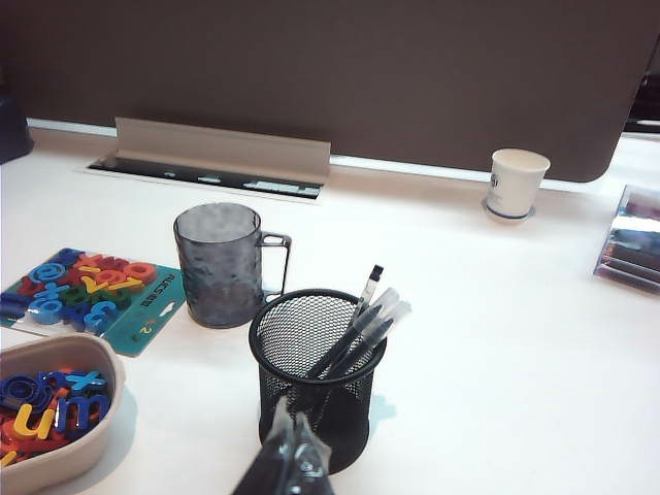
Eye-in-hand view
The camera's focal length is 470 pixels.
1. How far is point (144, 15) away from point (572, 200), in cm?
71.1
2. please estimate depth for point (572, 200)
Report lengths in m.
0.723
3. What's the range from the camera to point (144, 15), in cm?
71.6
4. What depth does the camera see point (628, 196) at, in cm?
64.5
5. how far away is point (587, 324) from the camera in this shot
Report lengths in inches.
18.8
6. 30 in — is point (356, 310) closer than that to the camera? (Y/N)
Y
